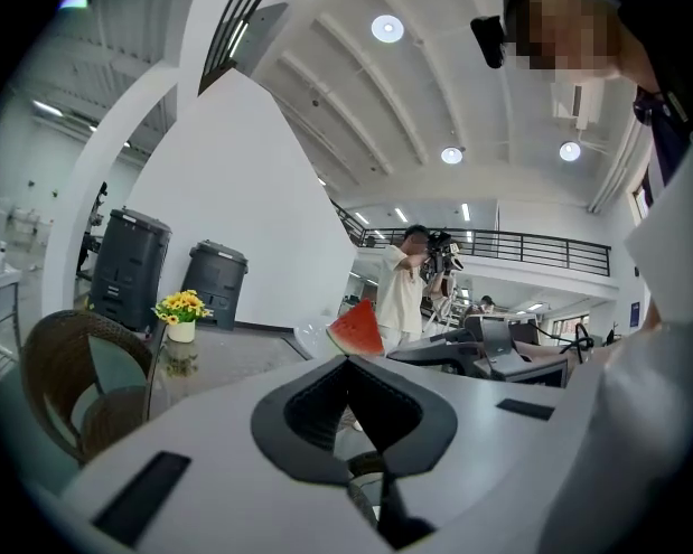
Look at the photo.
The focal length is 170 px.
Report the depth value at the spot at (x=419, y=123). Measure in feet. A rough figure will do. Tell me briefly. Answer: About 12 ft.
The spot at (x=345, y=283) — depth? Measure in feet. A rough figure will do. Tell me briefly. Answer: It's about 12 ft away.
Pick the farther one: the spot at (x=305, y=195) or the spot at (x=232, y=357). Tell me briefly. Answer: I'd go with the spot at (x=305, y=195).
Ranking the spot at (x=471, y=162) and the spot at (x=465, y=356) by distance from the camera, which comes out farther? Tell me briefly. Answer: That's the spot at (x=471, y=162).
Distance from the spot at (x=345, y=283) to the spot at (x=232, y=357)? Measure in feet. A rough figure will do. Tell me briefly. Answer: Approximately 11 ft.
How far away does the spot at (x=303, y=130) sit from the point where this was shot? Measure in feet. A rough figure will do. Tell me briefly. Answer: 15 ft.
